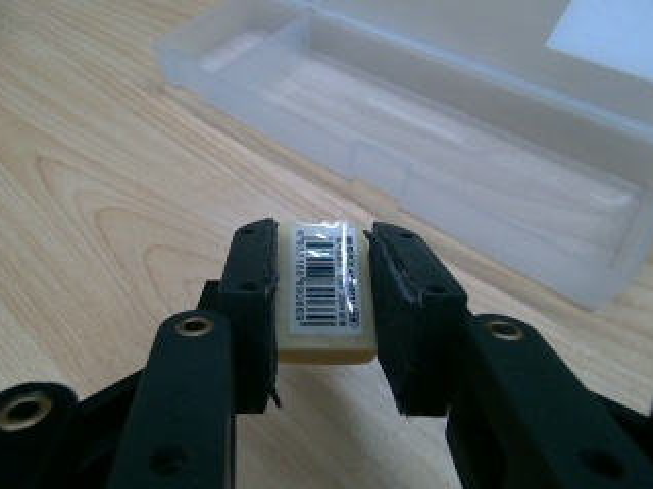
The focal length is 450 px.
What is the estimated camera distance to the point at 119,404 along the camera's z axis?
0.213 ft

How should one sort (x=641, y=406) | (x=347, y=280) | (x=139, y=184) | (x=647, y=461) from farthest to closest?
(x=139, y=184)
(x=641, y=406)
(x=347, y=280)
(x=647, y=461)

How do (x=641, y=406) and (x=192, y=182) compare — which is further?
(x=192, y=182)

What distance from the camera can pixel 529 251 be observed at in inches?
5.79

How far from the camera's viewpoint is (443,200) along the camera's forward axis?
154mm

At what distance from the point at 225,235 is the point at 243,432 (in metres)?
0.070

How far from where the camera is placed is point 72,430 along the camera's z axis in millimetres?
55

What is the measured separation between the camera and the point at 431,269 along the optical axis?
8.4cm

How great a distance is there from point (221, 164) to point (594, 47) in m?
0.155

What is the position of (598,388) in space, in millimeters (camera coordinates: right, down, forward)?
(78, 41, 135)

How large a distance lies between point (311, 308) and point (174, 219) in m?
0.092

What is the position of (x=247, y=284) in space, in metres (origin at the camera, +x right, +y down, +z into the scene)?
(-0.014, 0.007, 0.078)

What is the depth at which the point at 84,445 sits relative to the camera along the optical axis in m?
0.060

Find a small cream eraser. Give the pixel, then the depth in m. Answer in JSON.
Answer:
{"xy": [325, 310], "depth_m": 0.095}

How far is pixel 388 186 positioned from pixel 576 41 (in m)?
0.097

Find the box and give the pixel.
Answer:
(509, 219)

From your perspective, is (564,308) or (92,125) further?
(92,125)

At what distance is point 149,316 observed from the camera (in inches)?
5.50

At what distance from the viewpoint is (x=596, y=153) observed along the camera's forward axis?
0.611ft
